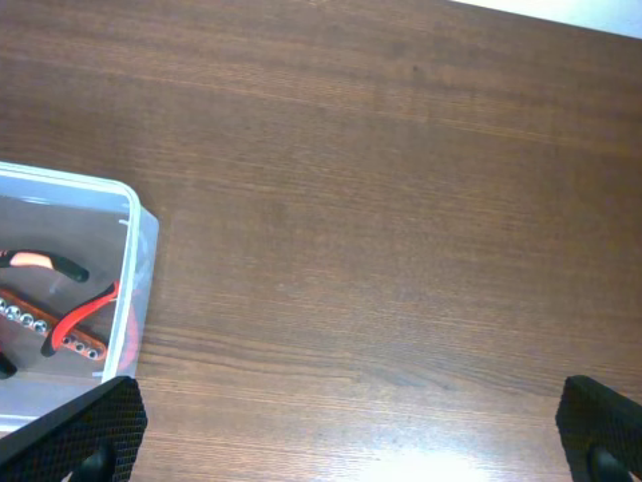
I need to move sideways to line up with the container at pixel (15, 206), and the move is 31.2 cm left.
